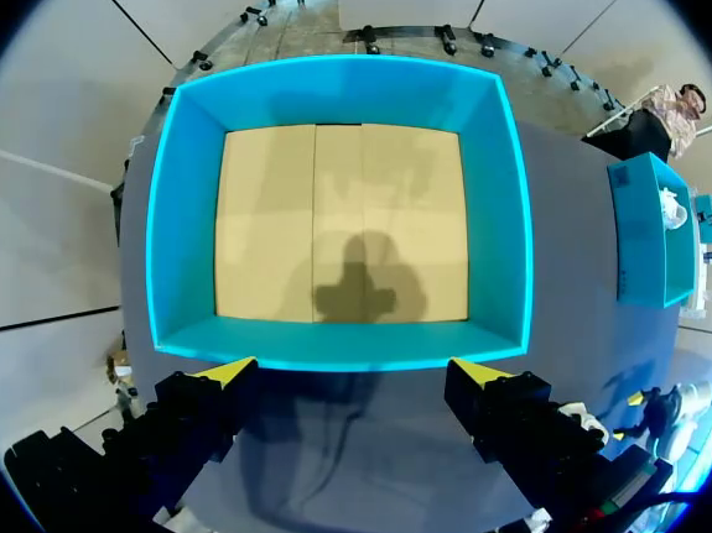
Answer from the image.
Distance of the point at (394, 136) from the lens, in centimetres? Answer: Looks like 33.8 cm.
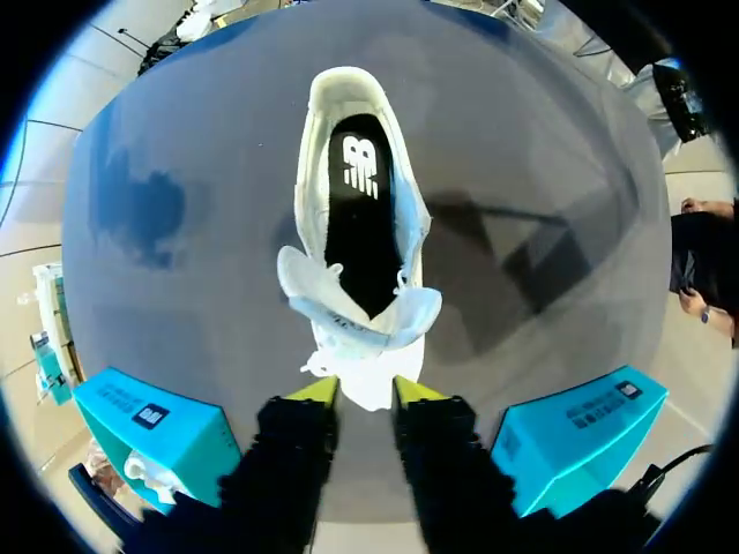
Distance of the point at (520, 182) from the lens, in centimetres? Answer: Looks like 22.6 cm.
